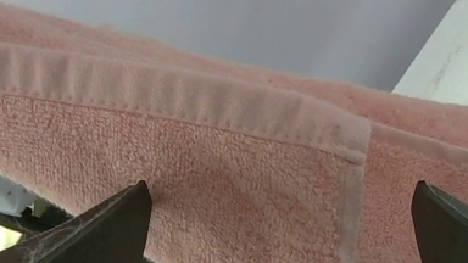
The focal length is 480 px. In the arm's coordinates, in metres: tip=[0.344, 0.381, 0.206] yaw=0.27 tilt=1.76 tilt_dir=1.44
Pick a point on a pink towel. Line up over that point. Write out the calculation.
Pink towel: at (282, 175)
Where the gripper would land: (280, 194)
Offset right in the picture ~ 0.005 m
Offset up in the picture ~ 0.002 m
Picture right, in the arm's axes = (cos(yaw), sin(yaw)) = (cos(0.27), sin(0.27)) = (0.964, 0.267)
Picture up, in the arm's axes = (-sin(yaw), cos(yaw)) = (-0.267, 0.964)
Move = offset right * picture right + offset up * picture up = 0.005 * (0.964, 0.267) + 0.002 * (-0.267, 0.964) = (0.004, 0.003) m
New position = tip + move = (0.344, 0.381) + (0.004, 0.003) = (0.348, 0.384) m
Length of the move = sqrt(0.004**2 + 0.003**2) = 0.005 m
Lined up before moving (within 0.02 m)? 0.005 < 0.02, so yes
